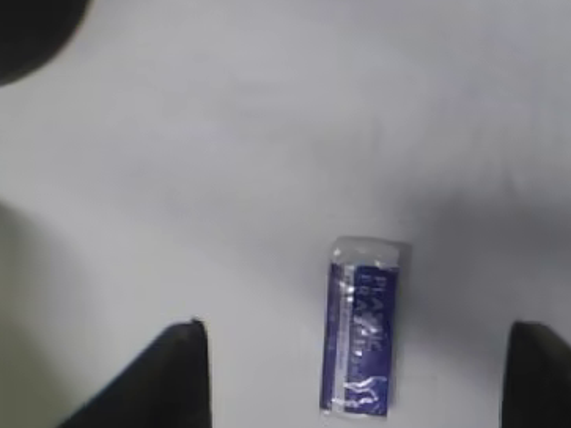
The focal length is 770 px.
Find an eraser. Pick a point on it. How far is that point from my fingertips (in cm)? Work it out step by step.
Where the fingertips would meet: pixel (354, 399), depth ≈ 12.0 cm
Eraser: pixel (364, 328), depth ≈ 23.3 cm
Forward = object depth - fingertip depth = 23.3 - 12.0 = 11.3 cm
Right of the fingertips ≈ 0.5 cm
Down from the fingertips ≈ 1.2 cm
Straight-line distance = sqrt(forward^2 + right^2 + down^2) = sqrt(11.3^2 + 0.5^2 + 1.2^2) = 11.4 cm
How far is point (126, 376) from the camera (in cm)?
9.8
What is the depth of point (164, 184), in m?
0.257
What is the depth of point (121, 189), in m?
0.259
